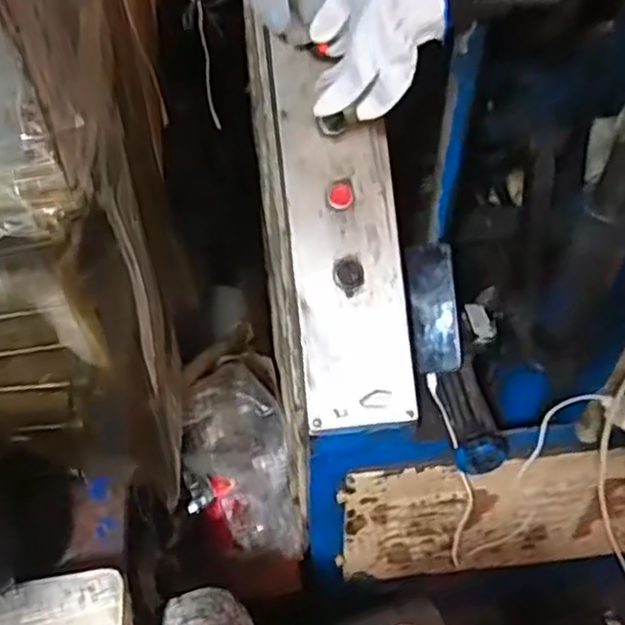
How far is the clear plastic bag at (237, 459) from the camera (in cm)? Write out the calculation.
Edge pixels: (221, 364), (259, 555)
Real size ≈ 28.0 cm
Size in the image = √((259 - 221)² + (555 - 364)²) = 195 px
Focal length ≈ 720 px
Distance from the camera = focal length × real size / size in the image = 720 × 28.0 / 195 = 103.4 cm
